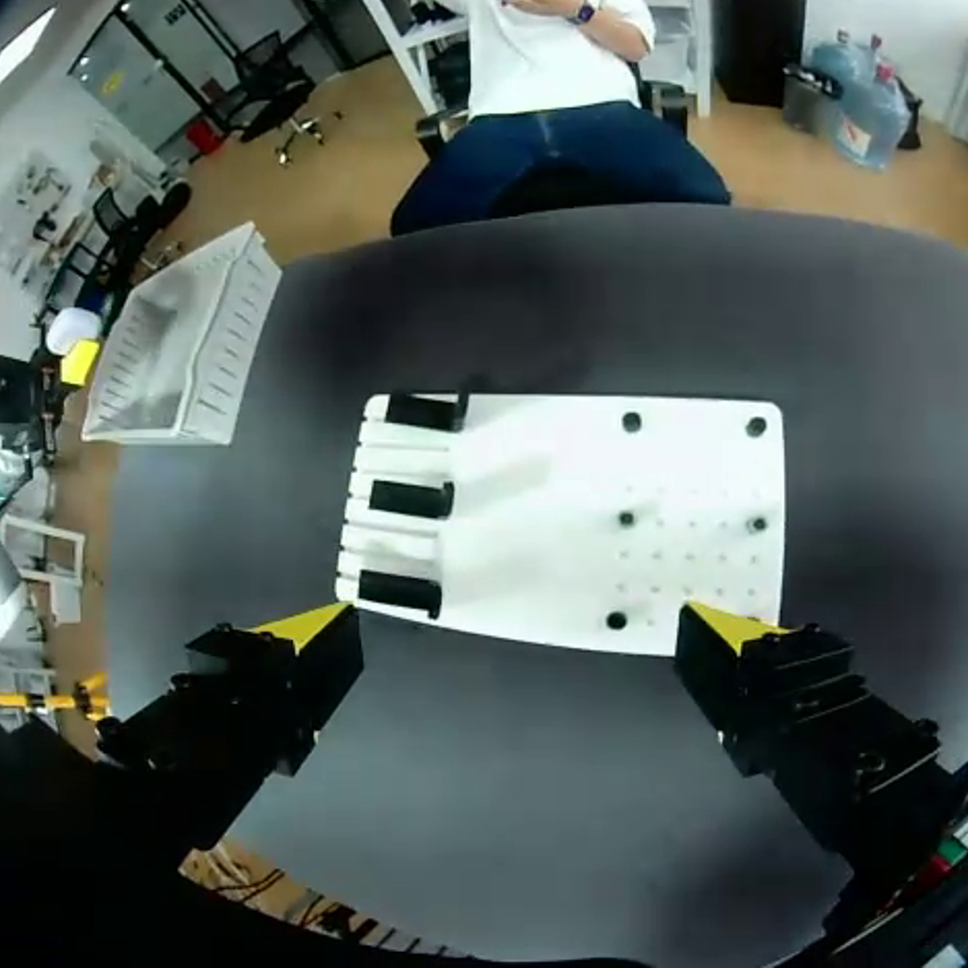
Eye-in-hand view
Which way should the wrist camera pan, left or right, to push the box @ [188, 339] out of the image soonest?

right

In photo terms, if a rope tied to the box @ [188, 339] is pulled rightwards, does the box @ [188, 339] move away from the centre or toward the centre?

toward the centre

